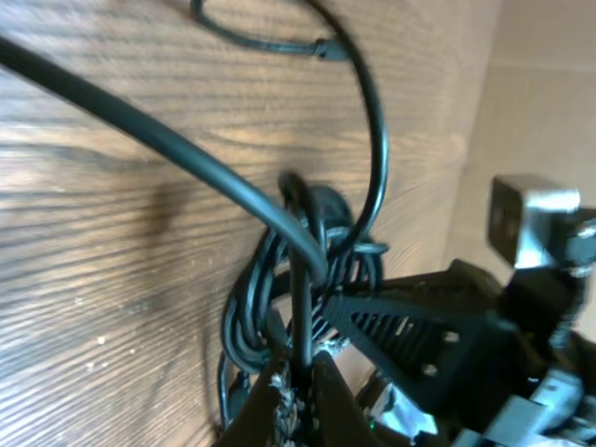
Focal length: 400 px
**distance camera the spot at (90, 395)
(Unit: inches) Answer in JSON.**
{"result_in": 6.5}

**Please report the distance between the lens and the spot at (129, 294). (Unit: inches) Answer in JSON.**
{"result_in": 6.7}

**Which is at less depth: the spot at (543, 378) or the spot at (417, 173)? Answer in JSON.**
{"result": "spot at (543, 378)"}

